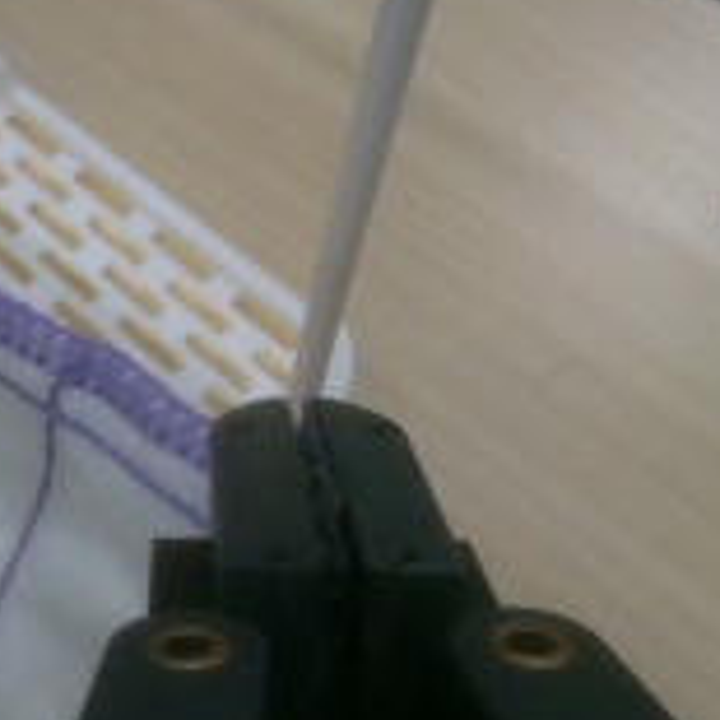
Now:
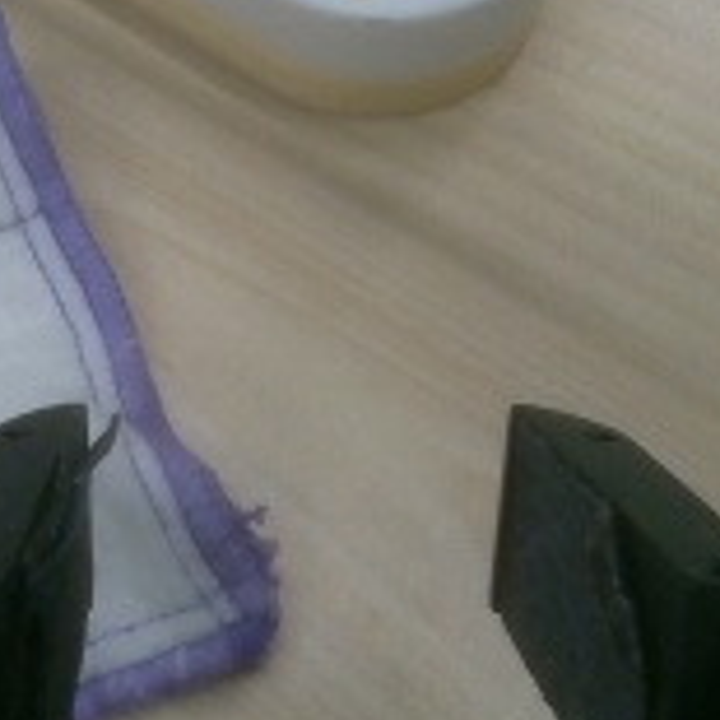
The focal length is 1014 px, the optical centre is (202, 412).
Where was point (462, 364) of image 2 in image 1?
out of view
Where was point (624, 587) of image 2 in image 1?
on the gripper
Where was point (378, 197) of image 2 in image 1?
hidden
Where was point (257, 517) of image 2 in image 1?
out of view
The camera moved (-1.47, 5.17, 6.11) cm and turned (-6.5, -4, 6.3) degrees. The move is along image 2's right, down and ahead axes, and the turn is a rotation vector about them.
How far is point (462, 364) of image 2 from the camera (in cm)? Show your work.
Match in image 1: out of view, so can't triangulate
Depth: about 17.0 cm
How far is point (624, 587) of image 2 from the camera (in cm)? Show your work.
Match in image 1: it moves with the camera, so can't triangulate
Depth: about 7.5 cm
